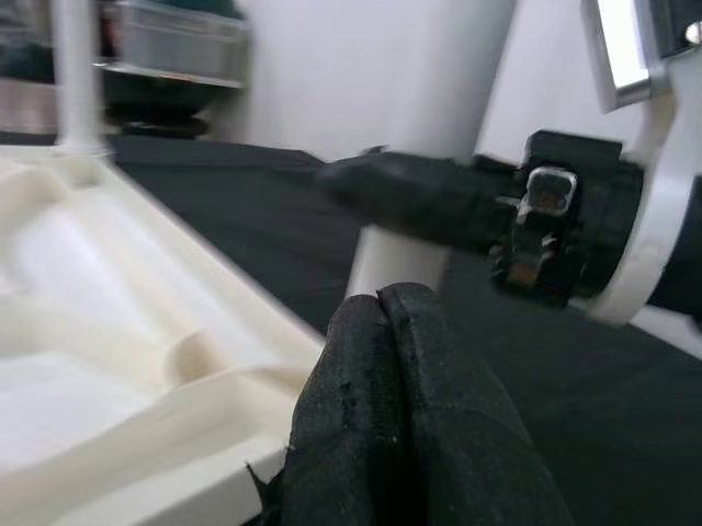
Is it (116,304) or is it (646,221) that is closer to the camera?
(646,221)

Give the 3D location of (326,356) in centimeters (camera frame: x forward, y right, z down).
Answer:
(7.1, -0.6, 1.6)

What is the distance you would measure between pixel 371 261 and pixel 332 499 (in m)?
0.121

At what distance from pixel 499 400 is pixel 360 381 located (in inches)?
0.78

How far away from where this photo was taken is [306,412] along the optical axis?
64 millimetres

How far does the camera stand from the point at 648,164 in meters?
0.131

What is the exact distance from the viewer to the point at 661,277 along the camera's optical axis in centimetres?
13.2

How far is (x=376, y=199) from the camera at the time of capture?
0.152 m

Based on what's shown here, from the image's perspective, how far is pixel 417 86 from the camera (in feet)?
0.498

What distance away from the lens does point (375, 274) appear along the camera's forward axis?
174mm

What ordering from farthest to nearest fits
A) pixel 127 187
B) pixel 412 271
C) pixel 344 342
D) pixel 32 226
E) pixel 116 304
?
pixel 127 187 > pixel 32 226 > pixel 116 304 > pixel 412 271 > pixel 344 342

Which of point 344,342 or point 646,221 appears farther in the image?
point 646,221

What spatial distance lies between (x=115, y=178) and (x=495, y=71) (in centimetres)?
44.8

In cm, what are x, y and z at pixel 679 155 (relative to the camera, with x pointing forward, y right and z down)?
(12.6, 9.0, -3.0)

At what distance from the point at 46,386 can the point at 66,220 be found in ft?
0.712

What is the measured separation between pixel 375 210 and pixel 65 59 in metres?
0.485

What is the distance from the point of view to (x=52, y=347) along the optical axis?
22.5 cm

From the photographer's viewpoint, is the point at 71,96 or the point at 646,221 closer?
the point at 646,221

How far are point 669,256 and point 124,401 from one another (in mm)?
225

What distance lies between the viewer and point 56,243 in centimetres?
33.9

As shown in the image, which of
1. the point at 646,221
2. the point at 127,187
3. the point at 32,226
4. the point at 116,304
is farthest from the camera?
the point at 127,187

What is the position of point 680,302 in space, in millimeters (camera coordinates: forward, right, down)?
(136, 97, 13)

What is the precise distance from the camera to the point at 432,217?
14.9cm
